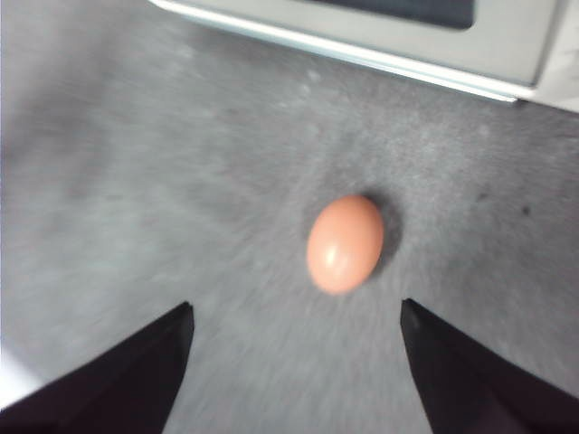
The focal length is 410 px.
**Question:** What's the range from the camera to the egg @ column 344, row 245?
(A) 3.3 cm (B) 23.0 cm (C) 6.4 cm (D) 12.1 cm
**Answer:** B

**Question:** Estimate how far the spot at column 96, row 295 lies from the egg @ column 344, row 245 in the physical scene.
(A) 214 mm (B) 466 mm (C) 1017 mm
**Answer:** A

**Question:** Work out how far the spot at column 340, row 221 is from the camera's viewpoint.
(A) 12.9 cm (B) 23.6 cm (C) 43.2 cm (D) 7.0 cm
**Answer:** B

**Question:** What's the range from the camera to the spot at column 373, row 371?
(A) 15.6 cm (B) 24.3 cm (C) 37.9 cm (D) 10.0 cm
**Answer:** B

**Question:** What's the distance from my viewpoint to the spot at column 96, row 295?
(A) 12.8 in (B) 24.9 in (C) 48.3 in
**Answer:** A

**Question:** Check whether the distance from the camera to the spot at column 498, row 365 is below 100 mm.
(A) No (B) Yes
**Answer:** B

